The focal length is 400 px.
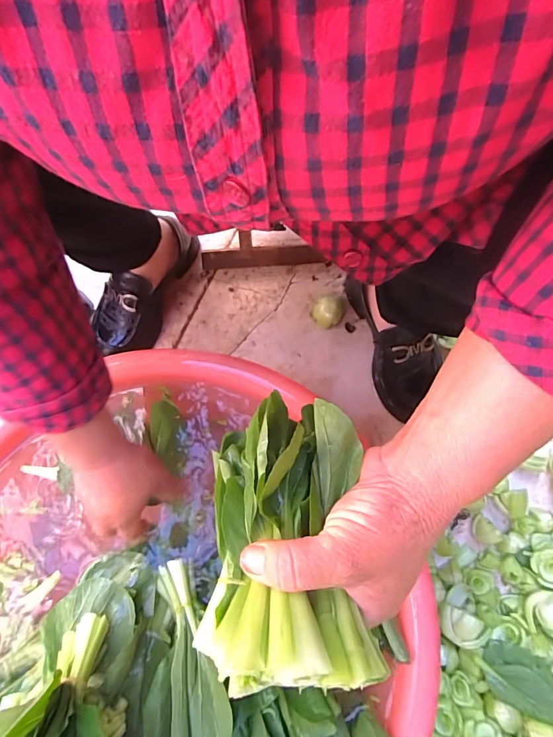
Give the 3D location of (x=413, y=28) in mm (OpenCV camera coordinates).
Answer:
(37, -92, 109)

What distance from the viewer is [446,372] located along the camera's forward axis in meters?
0.23

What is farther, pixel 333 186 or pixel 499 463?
pixel 499 463

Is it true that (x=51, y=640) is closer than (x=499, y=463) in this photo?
No

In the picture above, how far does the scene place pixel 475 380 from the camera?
205 millimetres

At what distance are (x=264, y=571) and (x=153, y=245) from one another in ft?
1.52

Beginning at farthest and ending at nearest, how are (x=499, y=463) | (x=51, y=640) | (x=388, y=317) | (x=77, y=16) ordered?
1. (x=388, y=317)
2. (x=51, y=640)
3. (x=499, y=463)
4. (x=77, y=16)

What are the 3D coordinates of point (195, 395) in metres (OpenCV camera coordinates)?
(-0.095, 0.031, 0.471)

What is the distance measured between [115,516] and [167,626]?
135 millimetres

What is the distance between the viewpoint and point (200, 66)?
0.13 metres

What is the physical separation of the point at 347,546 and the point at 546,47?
203mm

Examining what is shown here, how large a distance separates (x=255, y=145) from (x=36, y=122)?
0.274 feet

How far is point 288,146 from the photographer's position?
0.15m

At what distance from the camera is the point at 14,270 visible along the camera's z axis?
0.817ft

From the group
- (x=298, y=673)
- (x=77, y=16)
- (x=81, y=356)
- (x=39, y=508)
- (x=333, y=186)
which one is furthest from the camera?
(x=39, y=508)

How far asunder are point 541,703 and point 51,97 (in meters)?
0.64

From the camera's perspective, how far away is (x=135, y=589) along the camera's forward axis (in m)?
0.41

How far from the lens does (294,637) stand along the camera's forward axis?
7.63 inches

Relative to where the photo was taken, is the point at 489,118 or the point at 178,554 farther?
the point at 178,554

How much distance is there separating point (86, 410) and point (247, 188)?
23.5cm

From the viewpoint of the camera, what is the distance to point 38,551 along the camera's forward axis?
0.42m

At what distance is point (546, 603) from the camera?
0.47 m

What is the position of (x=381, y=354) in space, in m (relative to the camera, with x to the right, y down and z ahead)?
(0.148, -0.020, 0.570)
